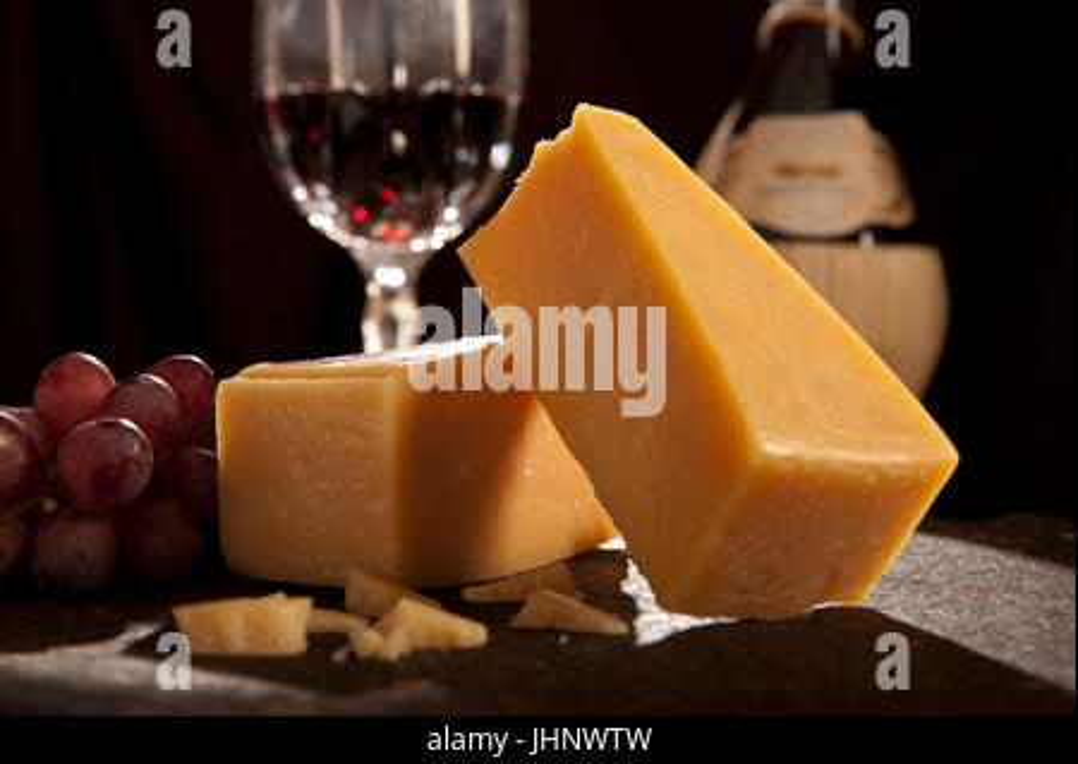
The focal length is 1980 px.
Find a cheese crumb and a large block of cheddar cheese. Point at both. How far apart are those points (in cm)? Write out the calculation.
Cheese crumb: at (377, 595), depth ≈ 44.6 cm
Large block of cheddar cheese: at (741, 384), depth ≈ 42.8 cm
Gap across the image ≈ 9.3 cm
Depth gap = 44.6 - 42.8 = 1.8 cm
Total distance = sqrt(gap across the image^2 + depth gap^2) = sqrt(9.3^2 + 1.8^2) = 9.5 cm
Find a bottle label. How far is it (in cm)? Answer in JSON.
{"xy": [815, 176], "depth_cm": 75.1}
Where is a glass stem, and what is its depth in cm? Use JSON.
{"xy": [389, 307], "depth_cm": 60.4}
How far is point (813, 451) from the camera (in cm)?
42.2
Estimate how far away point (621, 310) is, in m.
0.458
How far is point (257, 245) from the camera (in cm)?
93.2
